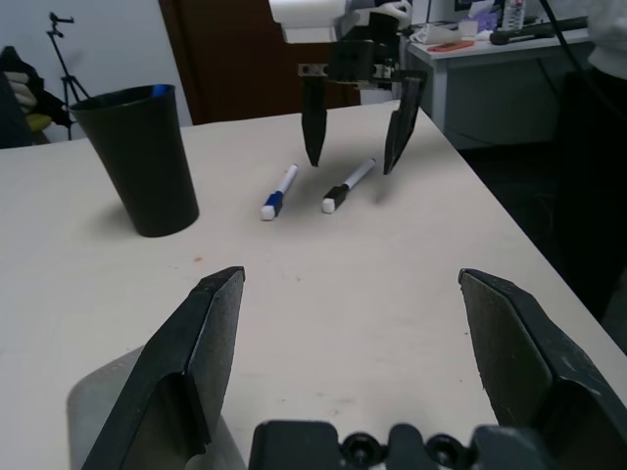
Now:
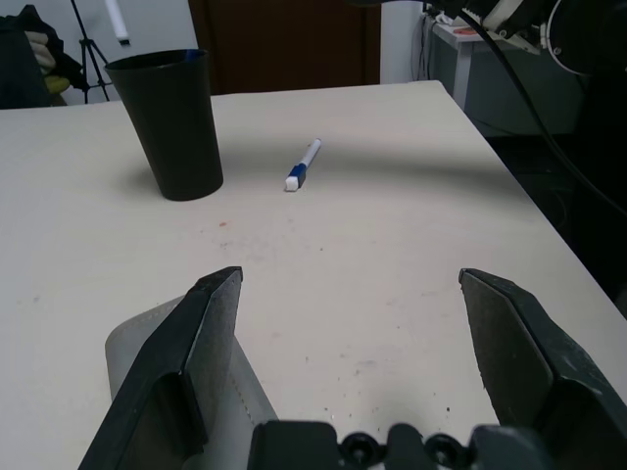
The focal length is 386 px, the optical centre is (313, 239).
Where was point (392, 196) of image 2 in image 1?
[370, 219]
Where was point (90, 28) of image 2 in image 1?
[71, 65]
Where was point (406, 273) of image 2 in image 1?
[385, 301]
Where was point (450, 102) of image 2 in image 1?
[425, 120]
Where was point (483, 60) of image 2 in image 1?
[459, 74]
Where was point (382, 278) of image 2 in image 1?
[361, 307]
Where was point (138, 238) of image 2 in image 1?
[111, 279]
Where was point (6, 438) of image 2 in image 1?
out of view
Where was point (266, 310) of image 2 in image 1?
[242, 350]
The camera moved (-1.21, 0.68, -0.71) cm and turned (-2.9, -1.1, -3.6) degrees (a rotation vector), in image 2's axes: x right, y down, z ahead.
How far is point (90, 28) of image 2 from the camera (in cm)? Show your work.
In image 1: (71, 65)
Lens distortion: small
Corrected for the turn = (71, 65) rotated by (2.9, 1.1, 3.6) degrees = (87, 28)
Disparity in x = 87 − 90 = -3 px, too small to triangulate
Depth ≈ 194.4 cm
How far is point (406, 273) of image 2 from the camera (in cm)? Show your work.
In image 1: (385, 301)
Lens distortion: small
Corrected for the turn = (385, 301) rotated by (2.9, 1.1, 3.6) degrees = (389, 286)
Disparity in x = 389 − 406 = -17 px
Pixels from centre = 389 − 313 = 76 px
Depth = (focal length × move right − pixels from centre × move ahead) / disparity = (386 × (-1.21) − 76 × (-0.71)) / (-17) = (-467.06 − (-53.96)) / (-17) = -413.1 / (-17) = 24.3 cm
